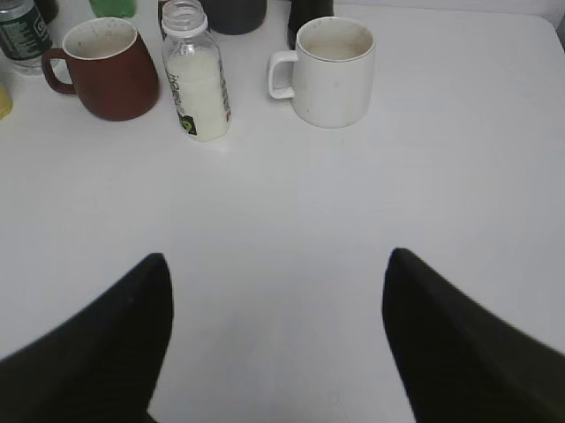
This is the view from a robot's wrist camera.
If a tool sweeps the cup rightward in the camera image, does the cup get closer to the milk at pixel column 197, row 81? no
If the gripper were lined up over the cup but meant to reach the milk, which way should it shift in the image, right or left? left
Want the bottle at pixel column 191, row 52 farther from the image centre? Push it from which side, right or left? right
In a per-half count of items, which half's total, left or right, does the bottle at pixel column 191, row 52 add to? left
